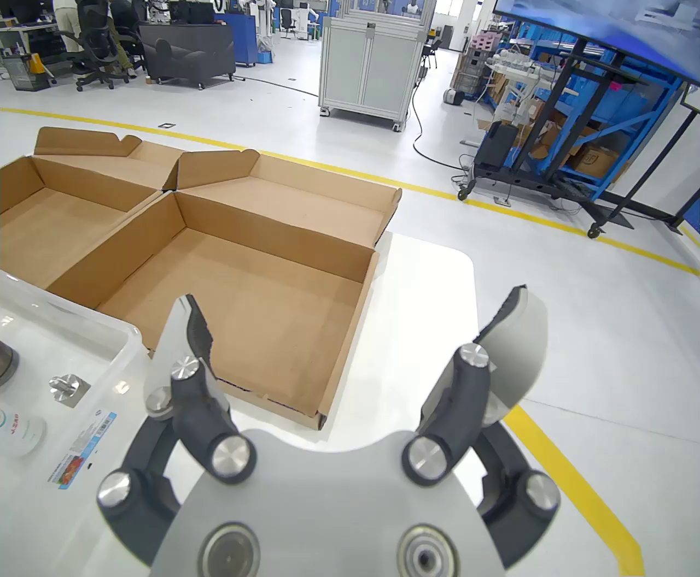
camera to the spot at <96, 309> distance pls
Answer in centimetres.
approx. 32.0 cm
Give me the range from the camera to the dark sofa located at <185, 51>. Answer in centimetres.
approx. 299.5 cm
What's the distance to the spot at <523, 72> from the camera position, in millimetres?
approx. 1466 mm
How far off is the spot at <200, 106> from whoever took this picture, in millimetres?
approx. 2773 mm
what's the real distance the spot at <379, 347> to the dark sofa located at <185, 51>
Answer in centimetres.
approx. 438.9 cm
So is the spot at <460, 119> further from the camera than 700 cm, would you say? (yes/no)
no
